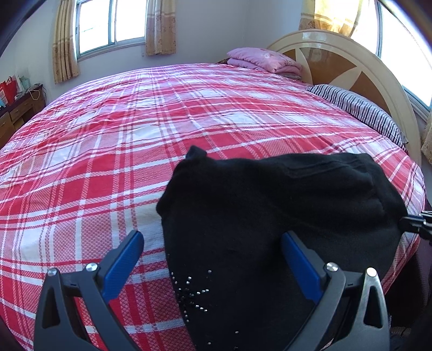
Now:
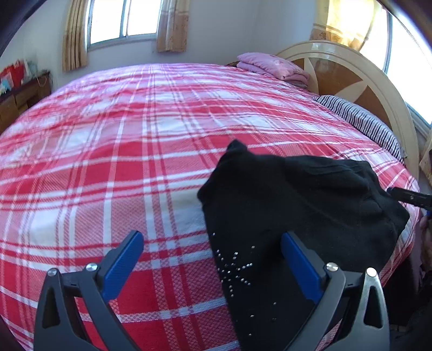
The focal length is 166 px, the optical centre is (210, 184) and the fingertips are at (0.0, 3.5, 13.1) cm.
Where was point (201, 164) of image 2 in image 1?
[170, 173]
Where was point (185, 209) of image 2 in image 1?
[148, 225]
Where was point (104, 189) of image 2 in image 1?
[77, 206]
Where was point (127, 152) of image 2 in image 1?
[99, 167]
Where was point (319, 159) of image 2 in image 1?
[307, 156]
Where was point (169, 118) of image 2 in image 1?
[146, 125]
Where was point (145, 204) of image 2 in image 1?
[111, 221]
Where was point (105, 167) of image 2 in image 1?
[79, 184]
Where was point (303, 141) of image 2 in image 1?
[292, 135]
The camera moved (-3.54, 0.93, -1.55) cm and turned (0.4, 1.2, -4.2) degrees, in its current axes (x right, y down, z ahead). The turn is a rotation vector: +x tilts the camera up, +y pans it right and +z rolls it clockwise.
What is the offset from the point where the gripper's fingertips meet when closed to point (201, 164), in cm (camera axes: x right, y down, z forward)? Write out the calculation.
In image 1: (170, 173)
Lens distortion: small
With the camera's turn undone = (170, 173) rotated by (-0.4, -1.2, 4.2) degrees = (167, 171)
Disparity in x = 167 - 201 = -34 px
Pixels from centre = 167 - 210 = -43 px
Depth = (focal length × move right - pixels from centre × move ahead) / disparity = (166 × (-3.54) - (-43) × (-1.55)) / (-34) = (-587.64 - 66.65) / (-34) = -654.29 / (-34) = 19.2 cm
Right of the camera = (x - centre x) × depth / focal length = (201 - 210) × 19.2 / 166 = -1.0 cm
Down from the camera = (y - centre y) × depth / focal length = (164 - 184) × 19.2 / 166 = -2.3 cm
From the fingertips = (right, down, depth) - fingertips = (-1.0, -2.3, 19.2) - (0.0, 3.5, 13.1) = (-1.0, -5.8, 6.1) cm
Would the fingertips close on that exact spot? no
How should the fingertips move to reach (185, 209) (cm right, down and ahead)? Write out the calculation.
In image 1: (148, 225)
Lens distortion: too large to triangulate
Depth by eye ≈ 14.8 cm
Right of the camera = (x - centre x) × depth / focal length = (185 - 210) × 14.8 / 166 = -2.2 cm
Down from the camera = (y - centre y) × depth / focal length = (209 - 184) × 14.8 / 166 = 2.2 cm
From the fingertips = (right, down, depth) - fingertips = (-2.2, 2.2, 14.8) - (0.0, 3.5, 13.1) = (-2.2, -1.3, 1.7) cm
Would the fingertips close on that exact spot? no
